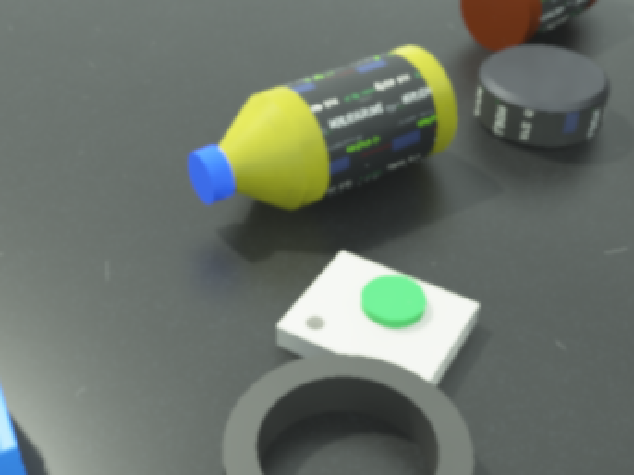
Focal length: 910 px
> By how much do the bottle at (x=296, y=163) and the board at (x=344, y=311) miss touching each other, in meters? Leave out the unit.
0.04
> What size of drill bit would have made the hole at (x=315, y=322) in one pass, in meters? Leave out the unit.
0.01
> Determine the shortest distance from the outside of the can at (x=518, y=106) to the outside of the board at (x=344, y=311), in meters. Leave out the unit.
0.16
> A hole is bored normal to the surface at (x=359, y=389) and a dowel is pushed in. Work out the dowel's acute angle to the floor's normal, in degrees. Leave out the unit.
90
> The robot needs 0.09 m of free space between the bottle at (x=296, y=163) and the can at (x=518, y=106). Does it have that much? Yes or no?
No.
